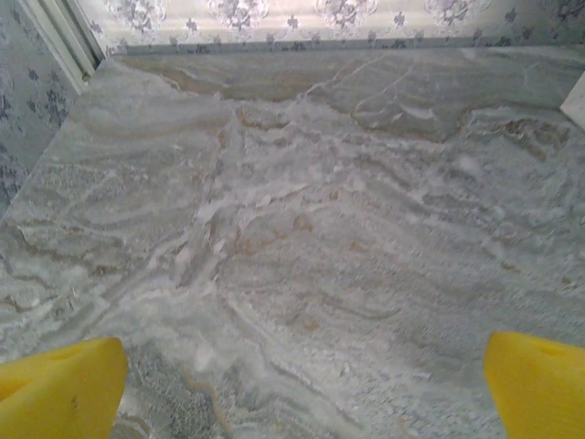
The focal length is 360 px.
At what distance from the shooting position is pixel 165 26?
40.9 centimetres

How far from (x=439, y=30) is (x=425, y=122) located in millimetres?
155

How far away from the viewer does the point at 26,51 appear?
37.1 centimetres

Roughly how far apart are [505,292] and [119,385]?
218 millimetres

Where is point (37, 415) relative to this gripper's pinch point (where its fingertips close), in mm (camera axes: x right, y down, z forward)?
(-49, 1, -28)

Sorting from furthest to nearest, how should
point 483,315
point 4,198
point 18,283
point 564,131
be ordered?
1. point 4,198
2. point 564,131
3. point 18,283
4. point 483,315

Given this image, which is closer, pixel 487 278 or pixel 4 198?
pixel 487 278

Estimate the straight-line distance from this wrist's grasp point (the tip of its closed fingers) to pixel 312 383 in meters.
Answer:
0.119

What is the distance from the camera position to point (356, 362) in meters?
0.203

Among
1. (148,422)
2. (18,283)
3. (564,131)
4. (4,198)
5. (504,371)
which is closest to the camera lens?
(504,371)

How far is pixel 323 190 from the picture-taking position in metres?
0.275

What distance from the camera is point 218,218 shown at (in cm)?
26.6

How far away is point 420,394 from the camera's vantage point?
0.627ft

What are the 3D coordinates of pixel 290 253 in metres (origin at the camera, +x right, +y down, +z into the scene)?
(-0.005, 0.023, 0.245)

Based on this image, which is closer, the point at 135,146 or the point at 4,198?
the point at 135,146

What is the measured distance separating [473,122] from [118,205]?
0.303m

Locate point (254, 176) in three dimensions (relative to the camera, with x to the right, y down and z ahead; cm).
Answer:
(-3.4, -3.4, 28.8)

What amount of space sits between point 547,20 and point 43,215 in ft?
1.708

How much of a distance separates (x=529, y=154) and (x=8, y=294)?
0.398m

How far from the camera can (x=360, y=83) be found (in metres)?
0.349

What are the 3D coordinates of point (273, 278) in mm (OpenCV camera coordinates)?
(-15, 38, 236)

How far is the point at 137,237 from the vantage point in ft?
0.855

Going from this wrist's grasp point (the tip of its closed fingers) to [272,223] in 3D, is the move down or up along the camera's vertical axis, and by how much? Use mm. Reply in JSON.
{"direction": "up", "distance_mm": 32}

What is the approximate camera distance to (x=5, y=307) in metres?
0.235

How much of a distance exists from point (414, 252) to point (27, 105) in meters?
0.412

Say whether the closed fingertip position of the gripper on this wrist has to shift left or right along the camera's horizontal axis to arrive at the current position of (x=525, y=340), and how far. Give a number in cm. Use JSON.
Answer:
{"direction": "right", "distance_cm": 5.1}

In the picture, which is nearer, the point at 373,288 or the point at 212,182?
the point at 373,288
